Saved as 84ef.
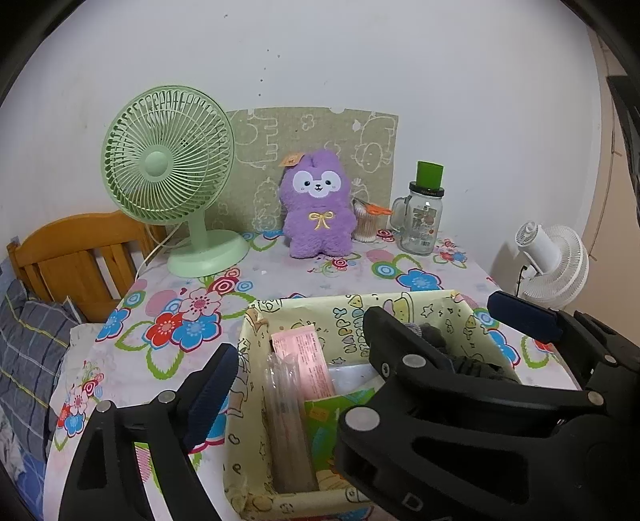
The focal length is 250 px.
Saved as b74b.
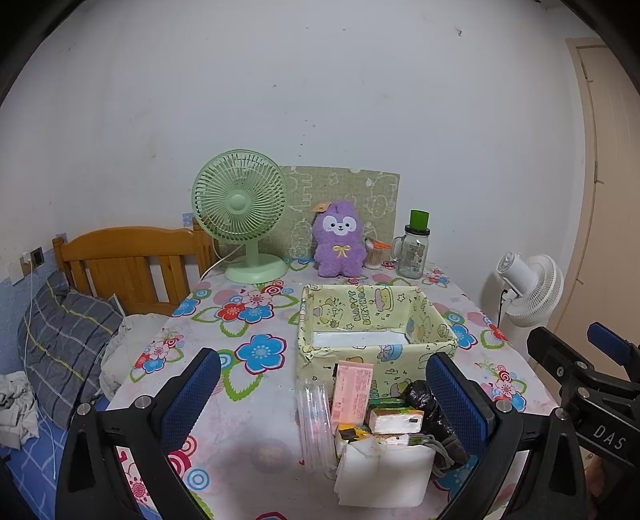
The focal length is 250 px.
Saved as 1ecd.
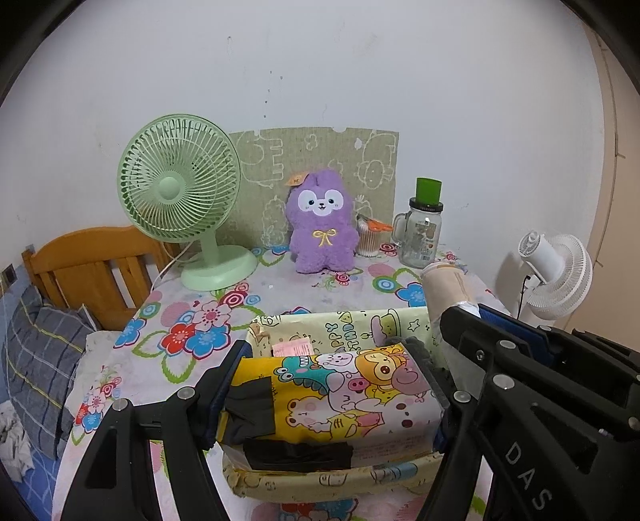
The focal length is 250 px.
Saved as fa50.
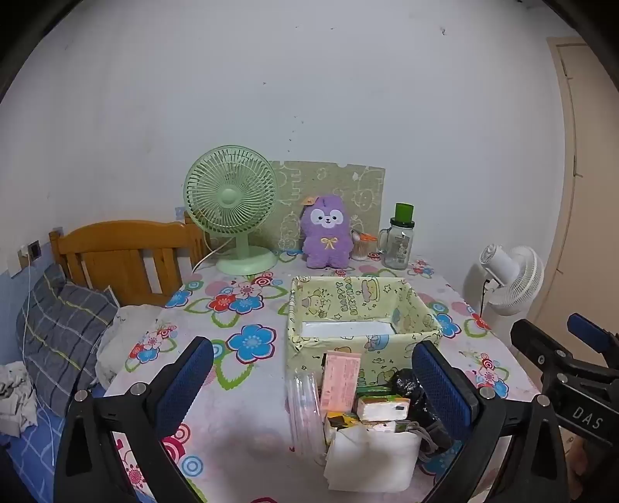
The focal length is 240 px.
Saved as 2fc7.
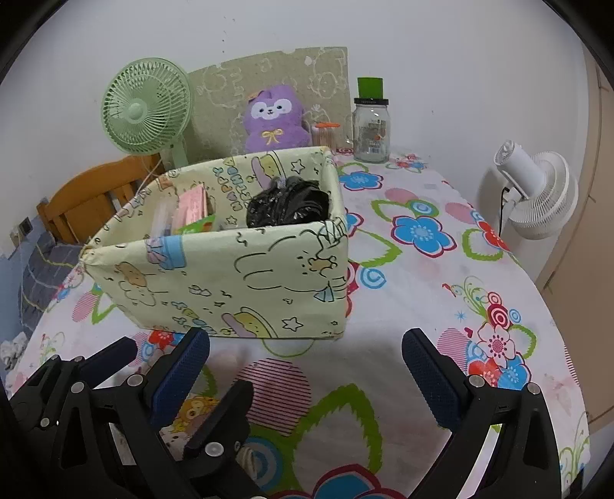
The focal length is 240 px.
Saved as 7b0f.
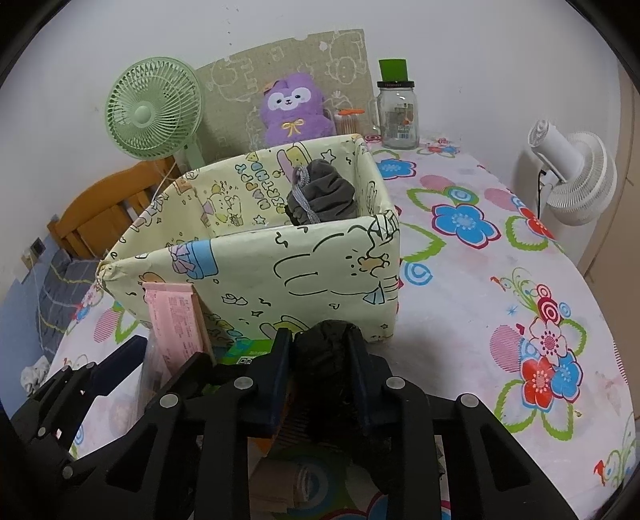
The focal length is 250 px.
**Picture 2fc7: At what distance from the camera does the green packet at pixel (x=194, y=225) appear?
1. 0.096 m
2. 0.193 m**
2

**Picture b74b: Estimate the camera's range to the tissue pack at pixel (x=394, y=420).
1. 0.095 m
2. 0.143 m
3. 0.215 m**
3

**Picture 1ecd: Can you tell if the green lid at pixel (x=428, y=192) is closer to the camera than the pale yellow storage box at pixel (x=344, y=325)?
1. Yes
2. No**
2

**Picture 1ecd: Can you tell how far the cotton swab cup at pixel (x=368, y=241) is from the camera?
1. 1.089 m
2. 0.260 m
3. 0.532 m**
3

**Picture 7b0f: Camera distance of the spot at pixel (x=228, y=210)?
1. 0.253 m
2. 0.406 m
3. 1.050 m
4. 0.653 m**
1

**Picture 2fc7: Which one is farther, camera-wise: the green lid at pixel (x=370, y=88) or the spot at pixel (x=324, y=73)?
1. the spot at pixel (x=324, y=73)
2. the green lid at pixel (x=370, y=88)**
1

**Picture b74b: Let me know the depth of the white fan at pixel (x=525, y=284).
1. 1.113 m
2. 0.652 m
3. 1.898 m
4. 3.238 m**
2

